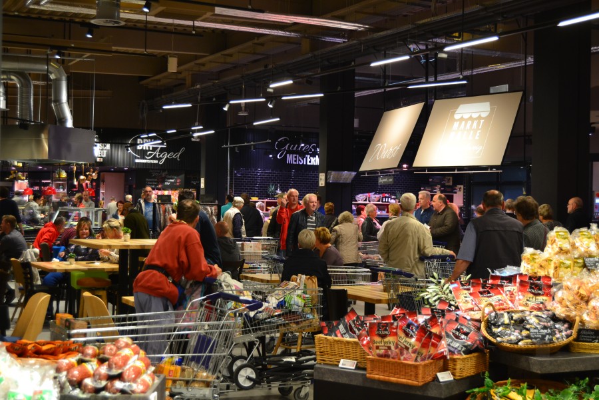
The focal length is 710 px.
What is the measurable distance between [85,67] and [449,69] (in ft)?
32.3

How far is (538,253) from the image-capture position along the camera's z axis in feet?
14.6

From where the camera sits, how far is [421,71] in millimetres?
19828

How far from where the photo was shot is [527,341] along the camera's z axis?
3.49 meters

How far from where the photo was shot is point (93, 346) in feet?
9.48

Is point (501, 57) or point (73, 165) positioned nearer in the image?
point (501, 57)

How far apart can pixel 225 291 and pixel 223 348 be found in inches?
60.5

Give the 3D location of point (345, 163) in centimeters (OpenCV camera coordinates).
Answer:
(105, -85, 1647)

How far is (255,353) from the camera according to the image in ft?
25.6

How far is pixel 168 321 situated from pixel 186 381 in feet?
2.45

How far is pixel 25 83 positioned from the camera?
626 inches

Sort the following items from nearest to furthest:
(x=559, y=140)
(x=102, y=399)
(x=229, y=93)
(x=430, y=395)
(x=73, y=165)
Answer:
(x=102, y=399), (x=430, y=395), (x=559, y=140), (x=229, y=93), (x=73, y=165)

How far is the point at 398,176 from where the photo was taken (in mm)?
26641

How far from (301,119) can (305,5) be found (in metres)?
11.7

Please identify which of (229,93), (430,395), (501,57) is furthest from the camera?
(229,93)

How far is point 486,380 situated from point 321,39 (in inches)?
475

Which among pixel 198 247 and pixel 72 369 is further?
pixel 198 247

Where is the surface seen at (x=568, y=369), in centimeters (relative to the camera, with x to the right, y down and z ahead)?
(131, 82, 347)

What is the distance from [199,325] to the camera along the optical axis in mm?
4312

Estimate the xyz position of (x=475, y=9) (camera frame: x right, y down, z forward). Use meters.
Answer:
(2.71, -2.93, 10.98)

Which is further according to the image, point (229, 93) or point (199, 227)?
point (229, 93)

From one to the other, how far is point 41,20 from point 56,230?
5.17 m

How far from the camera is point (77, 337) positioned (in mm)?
3377
